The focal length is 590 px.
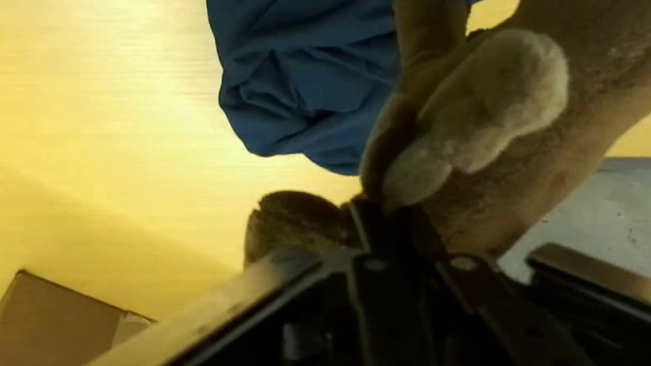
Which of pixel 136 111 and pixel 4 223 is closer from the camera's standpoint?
pixel 136 111

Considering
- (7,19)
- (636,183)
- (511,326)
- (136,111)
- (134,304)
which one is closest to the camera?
(511,326)

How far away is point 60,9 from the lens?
480 mm

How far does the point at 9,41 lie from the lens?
0.496m

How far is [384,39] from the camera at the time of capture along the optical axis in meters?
0.448

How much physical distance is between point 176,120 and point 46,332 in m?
0.290

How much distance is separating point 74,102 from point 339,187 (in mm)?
271

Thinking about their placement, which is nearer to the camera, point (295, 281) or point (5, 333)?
point (295, 281)

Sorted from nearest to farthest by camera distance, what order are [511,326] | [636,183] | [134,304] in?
[511,326] < [636,183] < [134,304]

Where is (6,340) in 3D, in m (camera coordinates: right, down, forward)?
(-0.334, 0.165, 0.601)

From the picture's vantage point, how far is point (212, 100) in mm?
543

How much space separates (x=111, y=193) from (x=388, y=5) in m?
0.355

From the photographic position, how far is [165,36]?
50.0 cm

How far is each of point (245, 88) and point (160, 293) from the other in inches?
13.76

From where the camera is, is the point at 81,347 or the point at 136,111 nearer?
the point at 136,111

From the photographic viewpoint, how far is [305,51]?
45.6 cm

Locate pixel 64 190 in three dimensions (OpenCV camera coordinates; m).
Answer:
(-0.274, 0.008, 0.605)

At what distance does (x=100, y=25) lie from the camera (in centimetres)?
49.0

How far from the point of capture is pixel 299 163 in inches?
23.40

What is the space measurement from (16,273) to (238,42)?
42.9 cm

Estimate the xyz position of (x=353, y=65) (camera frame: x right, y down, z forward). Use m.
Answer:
(0.021, -0.090, 0.455)

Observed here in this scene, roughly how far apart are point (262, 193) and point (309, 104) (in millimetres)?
165

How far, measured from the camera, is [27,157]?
57.7 cm
